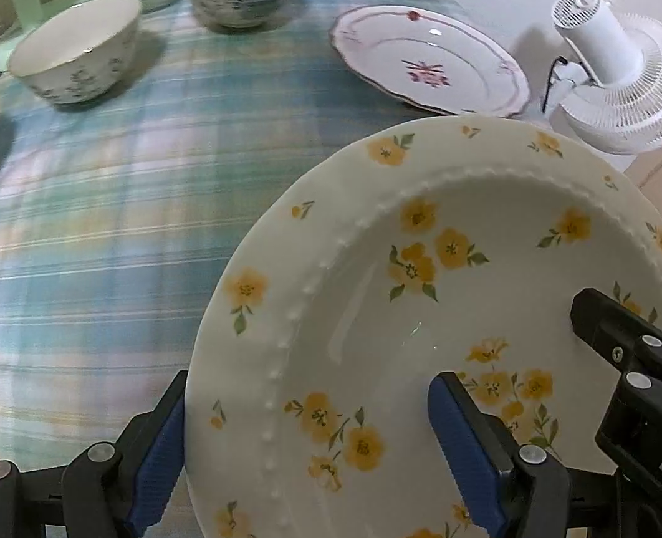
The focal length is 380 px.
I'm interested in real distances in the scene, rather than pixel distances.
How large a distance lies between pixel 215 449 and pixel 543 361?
118 mm

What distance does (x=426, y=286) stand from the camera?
0.126 meters

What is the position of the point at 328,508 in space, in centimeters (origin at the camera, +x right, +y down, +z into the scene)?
(0.0, 7.1, 9.8)

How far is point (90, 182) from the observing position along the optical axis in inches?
8.90

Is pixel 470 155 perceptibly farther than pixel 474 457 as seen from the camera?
Yes

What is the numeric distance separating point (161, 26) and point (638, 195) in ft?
1.426

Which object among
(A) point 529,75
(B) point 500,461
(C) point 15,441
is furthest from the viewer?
(A) point 529,75

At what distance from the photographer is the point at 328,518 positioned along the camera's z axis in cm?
9.6

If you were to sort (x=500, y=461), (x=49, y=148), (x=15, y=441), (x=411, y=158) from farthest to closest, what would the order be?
(x=49, y=148) → (x=15, y=441) → (x=411, y=158) → (x=500, y=461)

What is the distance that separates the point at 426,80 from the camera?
0.295 meters

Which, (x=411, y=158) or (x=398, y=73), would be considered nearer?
(x=411, y=158)

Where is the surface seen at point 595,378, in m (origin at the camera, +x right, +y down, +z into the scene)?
(0.105, 0.043, 0.121)

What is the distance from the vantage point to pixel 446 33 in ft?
1.038

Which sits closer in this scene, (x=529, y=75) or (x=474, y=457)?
(x=474, y=457)

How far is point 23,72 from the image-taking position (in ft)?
0.669

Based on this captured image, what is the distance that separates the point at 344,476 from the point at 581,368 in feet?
0.325

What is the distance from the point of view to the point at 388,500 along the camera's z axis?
0.107 metres

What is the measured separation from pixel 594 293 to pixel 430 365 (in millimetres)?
66

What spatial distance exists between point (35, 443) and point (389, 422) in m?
0.192

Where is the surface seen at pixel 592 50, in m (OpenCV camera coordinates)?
(0.389, -0.321, 0.397)

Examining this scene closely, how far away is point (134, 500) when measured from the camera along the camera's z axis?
5.9 cm

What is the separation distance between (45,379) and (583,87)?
30.07 inches

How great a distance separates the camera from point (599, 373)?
0.121m
